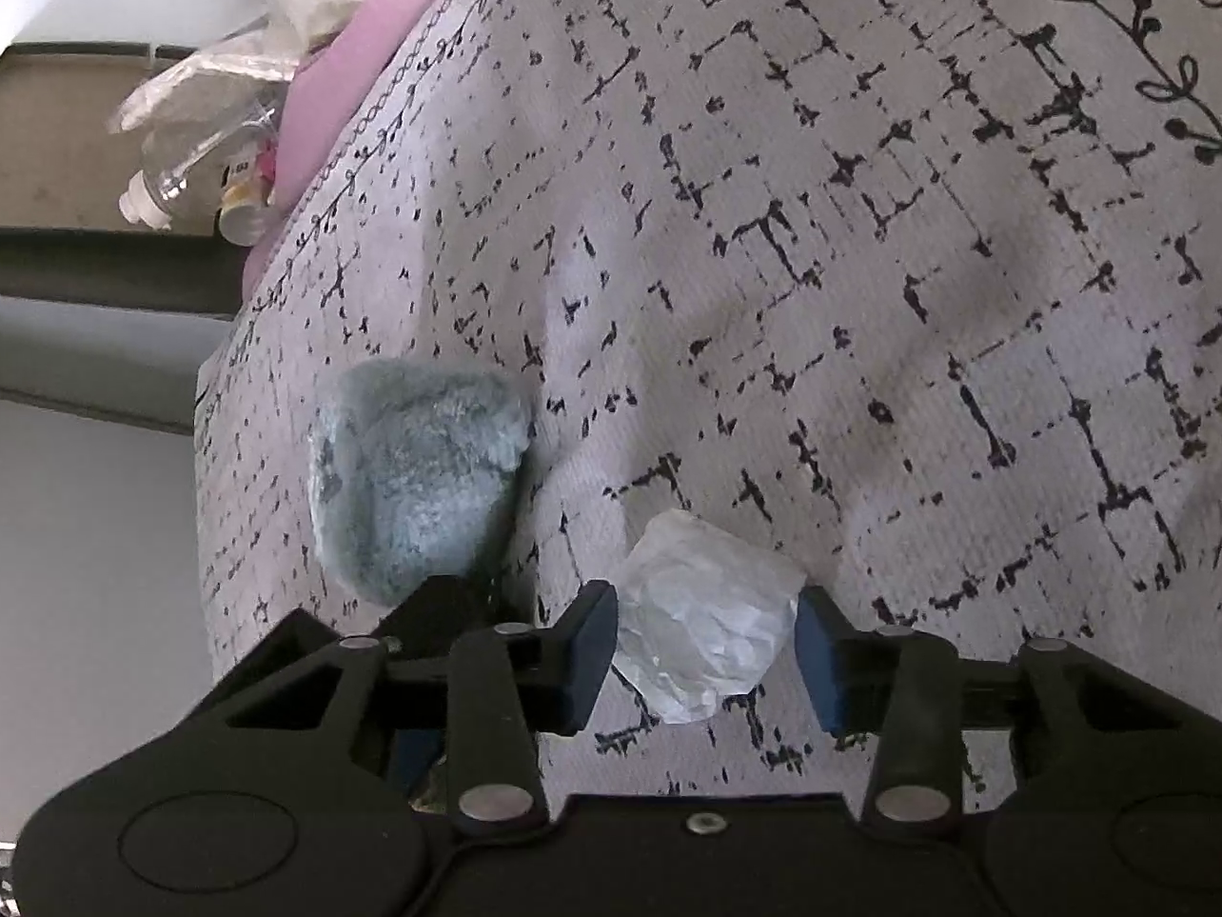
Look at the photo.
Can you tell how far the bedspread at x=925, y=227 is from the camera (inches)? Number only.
6
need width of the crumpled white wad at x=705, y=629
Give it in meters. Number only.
0.04
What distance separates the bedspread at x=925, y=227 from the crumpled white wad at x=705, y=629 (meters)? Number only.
0.10
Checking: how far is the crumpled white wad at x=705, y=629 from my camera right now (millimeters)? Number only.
140
